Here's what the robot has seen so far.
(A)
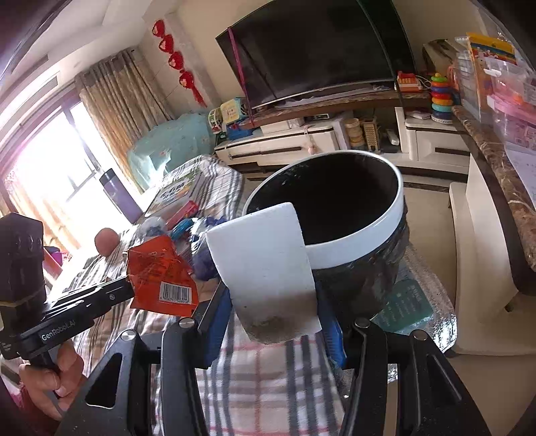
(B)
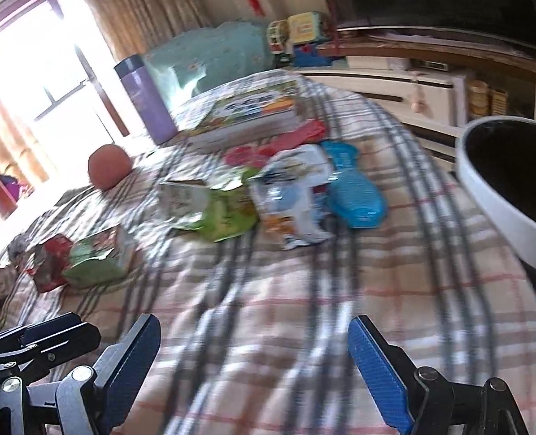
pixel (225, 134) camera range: 0.366 m
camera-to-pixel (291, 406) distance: 0.110 m
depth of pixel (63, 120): 2.138 m
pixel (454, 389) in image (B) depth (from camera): 0.060 m
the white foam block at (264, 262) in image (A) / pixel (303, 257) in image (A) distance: 0.019 m
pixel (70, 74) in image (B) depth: 1.998 m
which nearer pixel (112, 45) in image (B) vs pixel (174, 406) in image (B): pixel (174, 406) in image (B)
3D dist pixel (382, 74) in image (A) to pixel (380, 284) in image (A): 1.139 m
